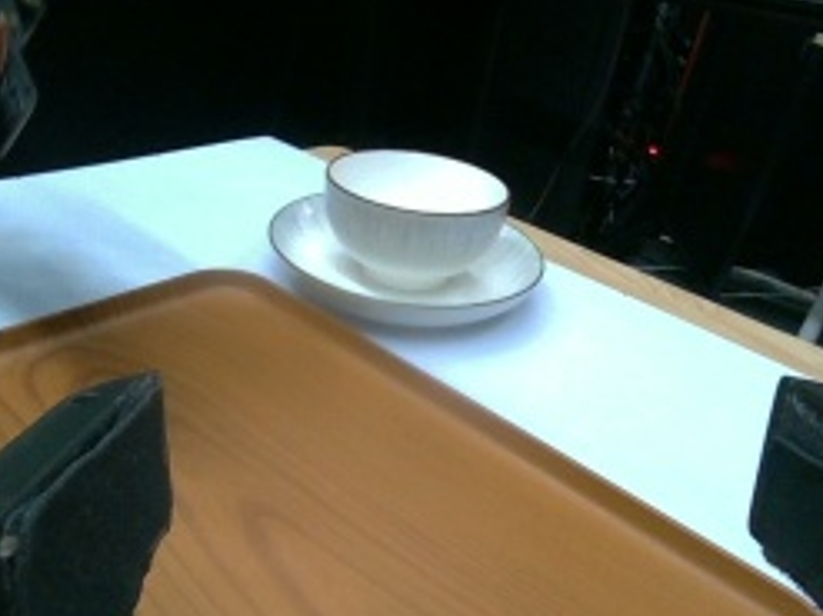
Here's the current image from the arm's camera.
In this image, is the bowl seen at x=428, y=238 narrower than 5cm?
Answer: No
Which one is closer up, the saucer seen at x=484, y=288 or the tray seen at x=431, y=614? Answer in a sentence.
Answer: Pretty sure it's the tray.
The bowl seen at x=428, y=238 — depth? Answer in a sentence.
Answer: Its depth is about 40.9cm.
